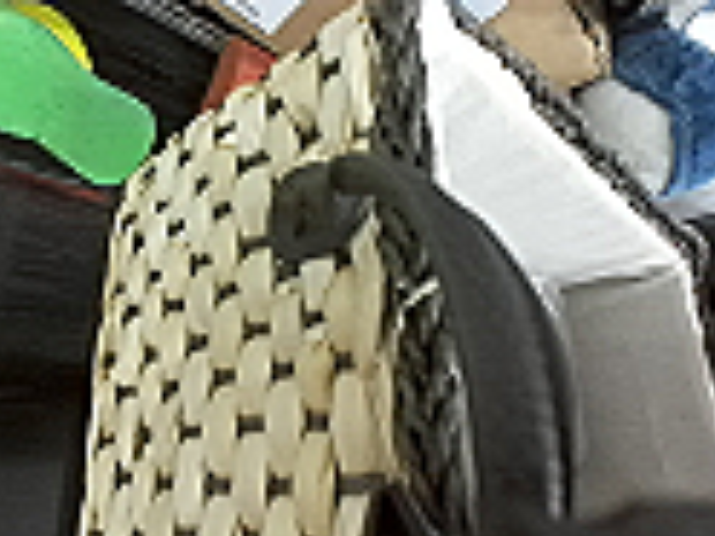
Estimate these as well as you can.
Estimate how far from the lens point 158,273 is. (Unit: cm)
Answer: roughly 20.4 centimetres
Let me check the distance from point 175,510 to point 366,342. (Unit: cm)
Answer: roughly 10.1 centimetres
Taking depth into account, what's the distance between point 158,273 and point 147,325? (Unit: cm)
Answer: roughly 2.1 centimetres
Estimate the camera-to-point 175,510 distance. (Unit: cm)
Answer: roughly 17.6 centimetres
